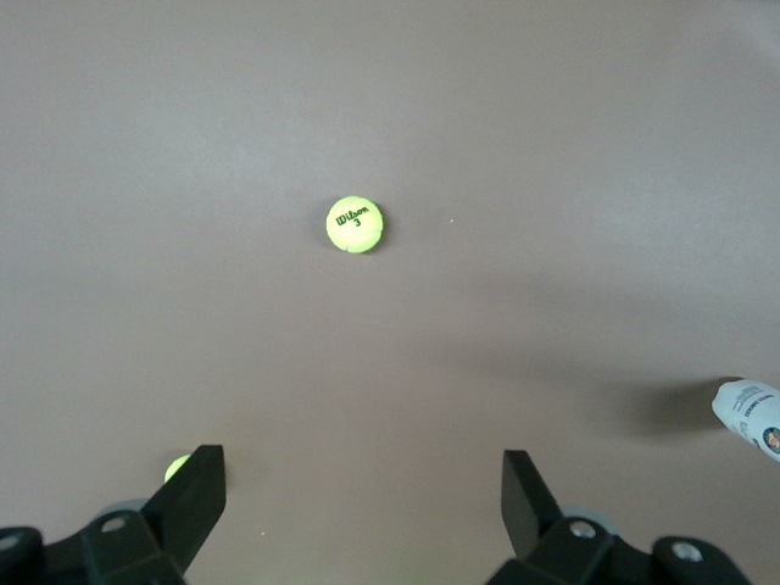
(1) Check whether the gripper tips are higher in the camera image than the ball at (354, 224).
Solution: No.
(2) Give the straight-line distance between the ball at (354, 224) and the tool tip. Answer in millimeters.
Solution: 424mm from the fingertips.
